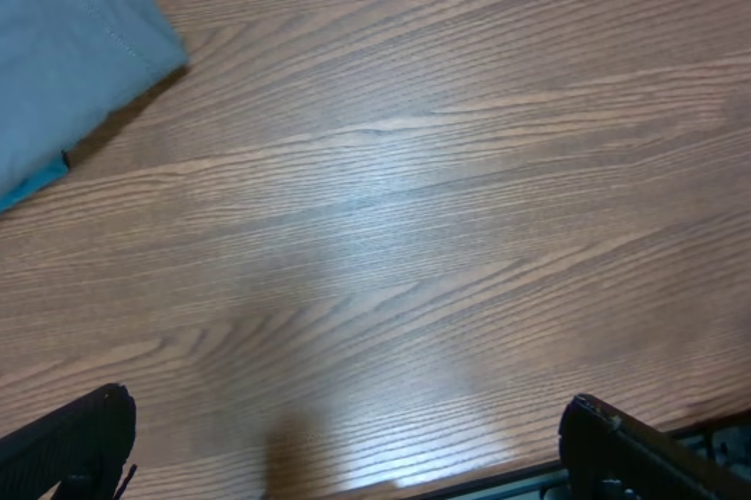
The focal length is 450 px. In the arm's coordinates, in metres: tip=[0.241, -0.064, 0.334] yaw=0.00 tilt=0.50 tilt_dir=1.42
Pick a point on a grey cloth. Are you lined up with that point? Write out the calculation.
Grey cloth: at (22, 67)
Where the gripper would land: (321, 297)
Gap right in the picture ~ -0.237 m
Gap up in the picture ~ 0.186 m
Picture right, in the arm's axes = (cos(yaw), sin(yaw)) = (cos(0.00), sin(0.00)) = (1.000, 0.000)
Picture up, in the arm's axes = (-sin(yaw), cos(yaw)) = (0.000, 1.000)
Move = gap right * picture right + gap up * picture up = -0.237 * (1.000, 0.000) + 0.186 * (0.000, 1.000) = (-0.237, 0.186) m
Goal = tip + move = (0.241, -0.064) + (-0.237, 0.186) = (0.004, 0.122) m
Distance to move = sqrt((-0.237)**2 + 0.186**2) = 0.301 m
Lined up (within 0.02 m)? 0.301 >= 0.02, so no
